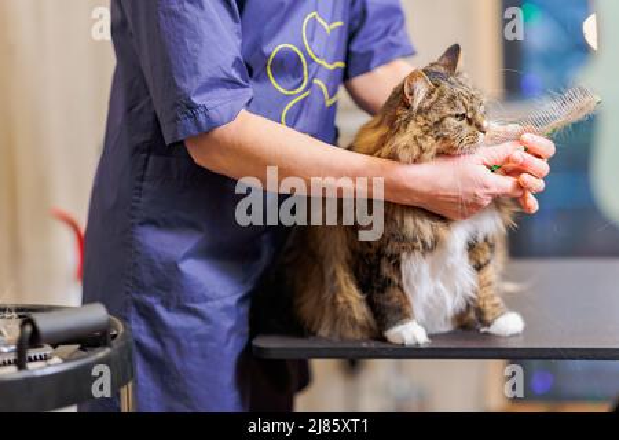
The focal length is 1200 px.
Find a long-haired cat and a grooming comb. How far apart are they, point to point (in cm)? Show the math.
Long-haired cat: at (413, 238), depth ~ 134.7 cm
Grooming comb: at (548, 117), depth ~ 129.8 cm
Offset across the image ~ 19.3 cm
Depth offset = 134.7 - 129.8 = 4.9 cm
Distance = sqrt(offset across the image**2 + depth offset**2) = sqrt(19.3**2 + 4.9**2) = 19.9 cm
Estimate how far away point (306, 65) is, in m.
1.40
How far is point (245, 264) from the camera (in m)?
1.44
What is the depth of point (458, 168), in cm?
129.3
